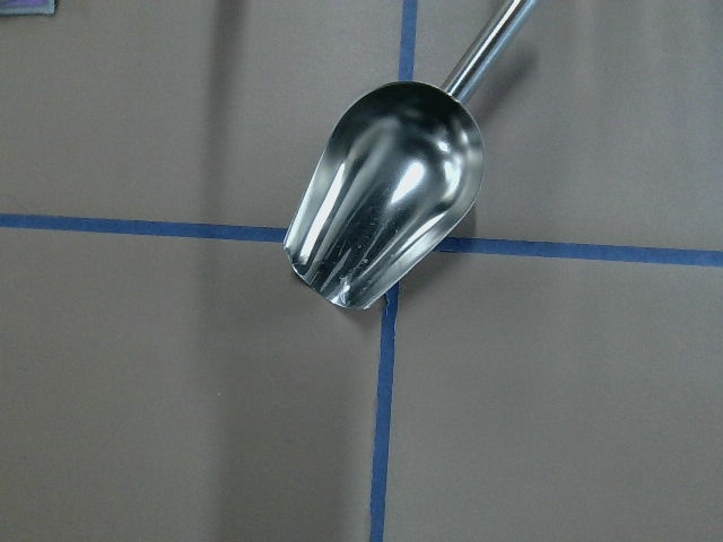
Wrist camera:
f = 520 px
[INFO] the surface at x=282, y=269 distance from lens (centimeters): 35.9
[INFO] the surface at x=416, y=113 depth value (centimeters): 31.9
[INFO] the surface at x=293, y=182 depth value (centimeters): 36.2
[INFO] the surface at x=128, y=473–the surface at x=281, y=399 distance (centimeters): 11.8
